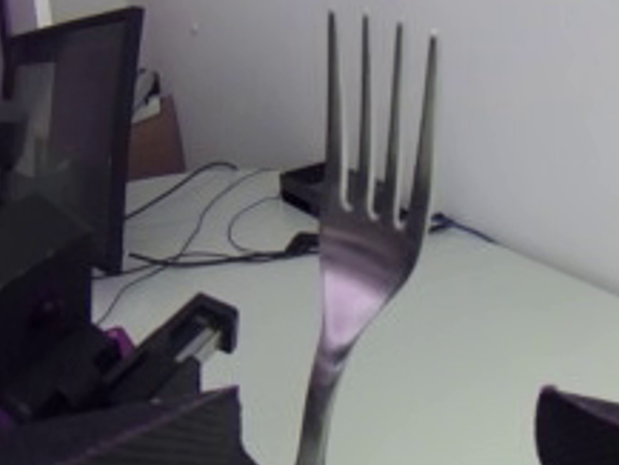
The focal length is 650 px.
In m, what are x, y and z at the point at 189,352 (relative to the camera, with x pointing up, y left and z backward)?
(-0.045, 0.046, -0.242)

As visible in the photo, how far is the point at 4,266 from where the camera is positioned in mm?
167

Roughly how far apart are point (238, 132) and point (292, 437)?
130.1cm

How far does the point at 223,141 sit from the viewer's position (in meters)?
1.954

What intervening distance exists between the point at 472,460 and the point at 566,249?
1.404 feet

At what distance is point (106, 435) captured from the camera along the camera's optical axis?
0.071 metres

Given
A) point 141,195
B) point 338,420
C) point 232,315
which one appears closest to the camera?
point 232,315

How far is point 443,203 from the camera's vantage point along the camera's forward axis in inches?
43.41

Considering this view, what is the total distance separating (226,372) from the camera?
76.1 cm

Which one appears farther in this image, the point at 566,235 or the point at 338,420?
the point at 566,235

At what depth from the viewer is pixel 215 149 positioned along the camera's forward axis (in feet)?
6.675

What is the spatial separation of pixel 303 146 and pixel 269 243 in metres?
0.453

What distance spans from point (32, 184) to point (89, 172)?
280 mm

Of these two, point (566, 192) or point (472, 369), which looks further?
point (566, 192)

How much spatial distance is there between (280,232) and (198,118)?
3.525 ft

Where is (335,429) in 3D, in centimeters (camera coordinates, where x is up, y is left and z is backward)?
(-20.1, -2.3, -64.2)

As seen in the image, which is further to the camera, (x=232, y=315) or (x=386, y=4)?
(x=386, y=4)

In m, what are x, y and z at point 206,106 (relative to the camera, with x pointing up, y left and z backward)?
(0.394, 0.329, -2.010)

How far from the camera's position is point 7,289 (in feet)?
0.539

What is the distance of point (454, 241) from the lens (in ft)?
3.379

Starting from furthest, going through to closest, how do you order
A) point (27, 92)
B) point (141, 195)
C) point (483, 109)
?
point (141, 195) > point (27, 92) > point (483, 109)

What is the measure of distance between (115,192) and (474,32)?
577 millimetres

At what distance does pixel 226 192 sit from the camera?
4.559ft
